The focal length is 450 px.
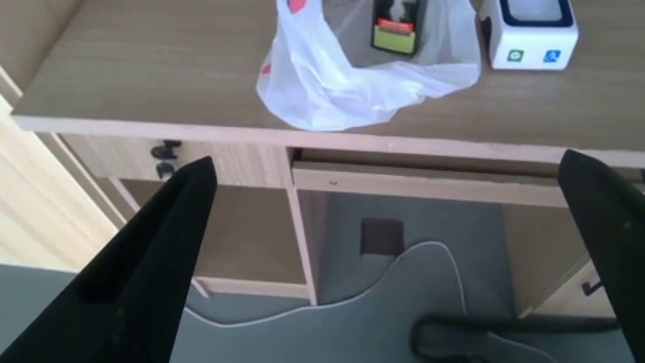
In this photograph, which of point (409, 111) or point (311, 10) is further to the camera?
point (409, 111)

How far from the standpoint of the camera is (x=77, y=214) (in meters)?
0.846

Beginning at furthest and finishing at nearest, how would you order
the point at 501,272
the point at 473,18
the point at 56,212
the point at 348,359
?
the point at 501,272 > the point at 348,359 > the point at 56,212 > the point at 473,18

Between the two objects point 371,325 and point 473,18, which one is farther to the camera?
point 371,325

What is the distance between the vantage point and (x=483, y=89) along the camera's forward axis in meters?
0.556

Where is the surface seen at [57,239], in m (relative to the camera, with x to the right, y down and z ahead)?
(-0.552, 0.122, 0.969)

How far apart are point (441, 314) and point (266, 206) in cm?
51.3

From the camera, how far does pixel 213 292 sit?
116.4 centimetres

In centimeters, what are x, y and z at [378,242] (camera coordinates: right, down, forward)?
(15.2, 16.8, 122.6)

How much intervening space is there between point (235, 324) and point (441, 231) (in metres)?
0.592

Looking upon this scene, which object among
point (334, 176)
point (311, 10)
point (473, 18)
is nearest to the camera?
point (311, 10)

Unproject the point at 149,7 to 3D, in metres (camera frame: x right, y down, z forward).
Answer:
(-0.247, -0.248, 0.664)

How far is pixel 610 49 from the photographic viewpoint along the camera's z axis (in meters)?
0.591

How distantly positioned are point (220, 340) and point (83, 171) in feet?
1.828

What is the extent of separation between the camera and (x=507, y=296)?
112.6 centimetres

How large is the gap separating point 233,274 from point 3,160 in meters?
0.517

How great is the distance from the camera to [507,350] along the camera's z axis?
106.8cm

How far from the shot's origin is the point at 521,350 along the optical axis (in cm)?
106.7

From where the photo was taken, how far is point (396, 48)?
584 mm

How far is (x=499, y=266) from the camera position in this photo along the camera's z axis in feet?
3.839

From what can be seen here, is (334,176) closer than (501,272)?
Yes

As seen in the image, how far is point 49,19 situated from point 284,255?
2.187 ft

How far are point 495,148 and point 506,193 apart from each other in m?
0.130
